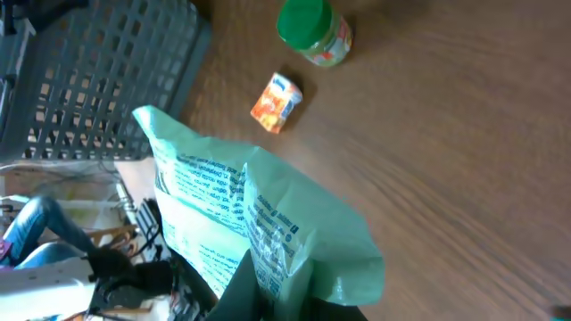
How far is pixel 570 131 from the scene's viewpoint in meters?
0.246

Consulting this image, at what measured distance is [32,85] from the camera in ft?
1.365

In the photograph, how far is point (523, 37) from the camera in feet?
0.902

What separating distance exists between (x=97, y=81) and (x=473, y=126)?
1.791 feet

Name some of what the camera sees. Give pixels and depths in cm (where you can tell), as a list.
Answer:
- orange box (277, 100): 42.5 cm
- pouch (260, 224)
- basket (99, 81): 48.4 cm
- jar (312, 28): 33.0 cm

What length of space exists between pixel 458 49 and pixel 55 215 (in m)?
2.034

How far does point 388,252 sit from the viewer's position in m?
0.325

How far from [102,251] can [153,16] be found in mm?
400

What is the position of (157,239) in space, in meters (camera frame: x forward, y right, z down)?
(0.579, -0.252, 0.161)

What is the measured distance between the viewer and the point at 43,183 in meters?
2.146

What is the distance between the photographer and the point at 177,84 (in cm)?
59.6

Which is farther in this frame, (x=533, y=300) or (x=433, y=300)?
(x=433, y=300)

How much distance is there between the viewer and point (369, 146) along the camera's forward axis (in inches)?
14.03

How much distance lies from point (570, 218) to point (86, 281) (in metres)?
0.560

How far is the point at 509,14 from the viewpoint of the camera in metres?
0.284

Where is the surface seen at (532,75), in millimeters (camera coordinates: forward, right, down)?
(267, 232, -78)

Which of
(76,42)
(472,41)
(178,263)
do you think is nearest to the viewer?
(472,41)
